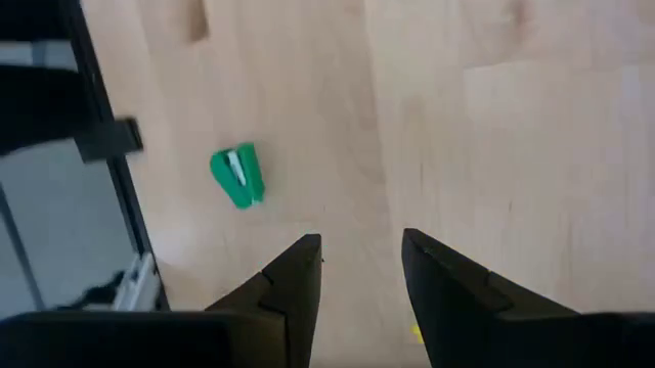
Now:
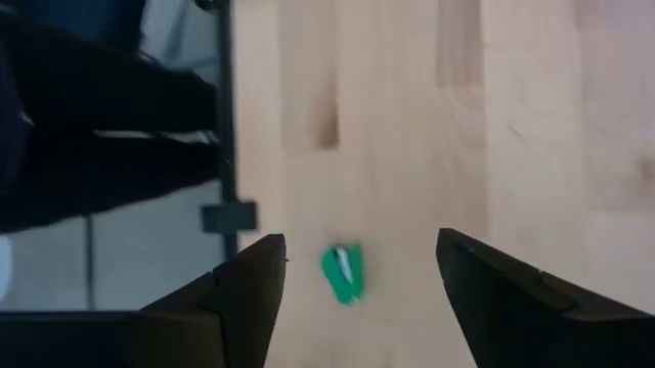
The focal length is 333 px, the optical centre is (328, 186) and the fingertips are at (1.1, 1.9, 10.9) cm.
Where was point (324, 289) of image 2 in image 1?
[221, 197]
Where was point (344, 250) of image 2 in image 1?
[235, 153]
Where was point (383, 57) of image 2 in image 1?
out of view
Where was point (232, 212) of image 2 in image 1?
[110, 133]
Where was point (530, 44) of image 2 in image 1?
out of view
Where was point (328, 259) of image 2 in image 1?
[218, 164]
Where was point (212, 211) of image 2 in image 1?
[87, 137]
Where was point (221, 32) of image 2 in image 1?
out of view
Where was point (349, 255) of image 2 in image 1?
[240, 157]
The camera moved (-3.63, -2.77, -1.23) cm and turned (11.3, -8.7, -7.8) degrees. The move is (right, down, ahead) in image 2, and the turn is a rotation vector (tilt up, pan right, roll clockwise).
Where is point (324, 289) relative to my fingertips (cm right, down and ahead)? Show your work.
Match in image 1: (221, 197)
Lens distortion: small
Without the rotation = (221, 197) rotated by (-11.3, 8.7, 7.8) degrees = (268, 251)
Shift in x = 268 - 324 = -56 px
Pixels from centre = 268 - 328 = -60 px
Depth = (focal length × move right - pixels from centre × move ahead) / shift = (333 × (-3.63) - (-60) × (-1.23)) / (-56) = (-1208.79 - 73.8) / (-56) = -1282.59 / (-56) = 22.9 cm
Right of the camera = (x - centre x) × depth / focal length = (324 - 328) × 22.9 / 333 = -0.3 cm
Down from the camera = (y - centre y) × depth / focal length = (289 - 186) × 22.9 / 333 = 7.1 cm
From the fingertips = (right, down, depth) - fingertips = (-0.3, 7.1, 22.9) - (1.1, 1.9, 10.9) = (-1.4, 5.2, 12.0) cm
Between the fingers? no
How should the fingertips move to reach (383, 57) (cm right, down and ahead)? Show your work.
Match in image 1: out of view, so can't triangulate
Depth by eye ≈ 21.6 cm
Right of the camera = (x - centre x) × depth / focal length = (383 - 328) × 21.6 / 333 = 3.6 cm
Down from the camera = (y - centre y) × depth / focal length = (57 - 186) × 21.6 / 333 = -8.4 cm
From the fingertips = (right, down, depth) - fingertips = (3.6, -8.4, 21.6) - (1.1, 1.9, 10.9) = (2.5, -10.3, 10.7) cm
Between the fingers? no
